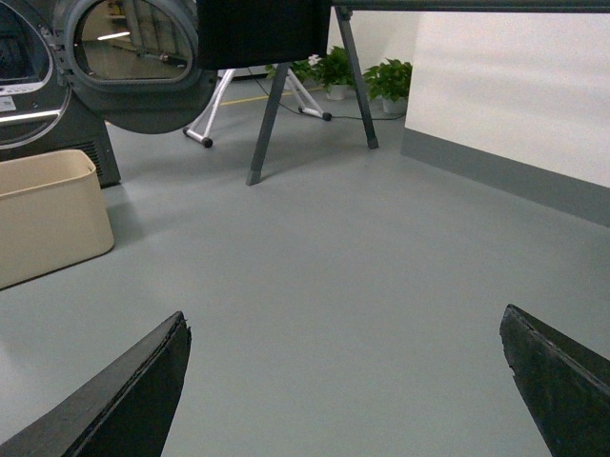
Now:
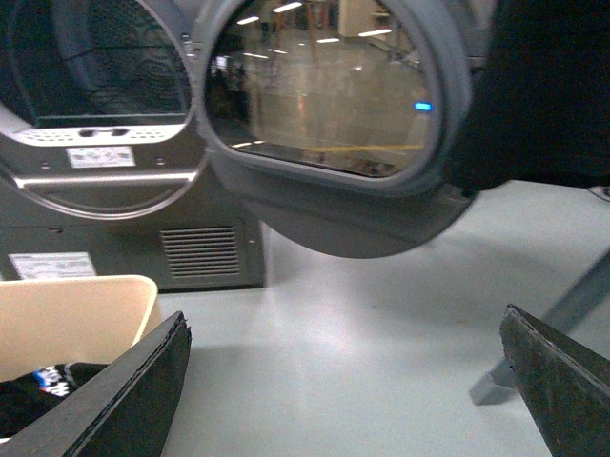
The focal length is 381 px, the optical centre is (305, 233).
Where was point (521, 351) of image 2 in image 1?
on the gripper
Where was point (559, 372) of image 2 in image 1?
on the gripper
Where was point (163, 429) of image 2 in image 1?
on the gripper
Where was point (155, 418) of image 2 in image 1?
on the gripper
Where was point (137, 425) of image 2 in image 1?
on the gripper
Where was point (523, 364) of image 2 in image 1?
on the gripper
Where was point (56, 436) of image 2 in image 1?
on the gripper
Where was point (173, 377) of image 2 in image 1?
on the gripper
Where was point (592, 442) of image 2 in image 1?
on the gripper
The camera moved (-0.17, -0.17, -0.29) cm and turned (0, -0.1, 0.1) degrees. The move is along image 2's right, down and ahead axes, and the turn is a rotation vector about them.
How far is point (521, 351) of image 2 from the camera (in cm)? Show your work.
In image 1: it moves with the camera, so can't triangulate
Depth by eye ~ 9.0 cm
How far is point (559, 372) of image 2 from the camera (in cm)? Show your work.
In image 1: it moves with the camera, so can't triangulate
Depth by eye ~ 7.9 cm
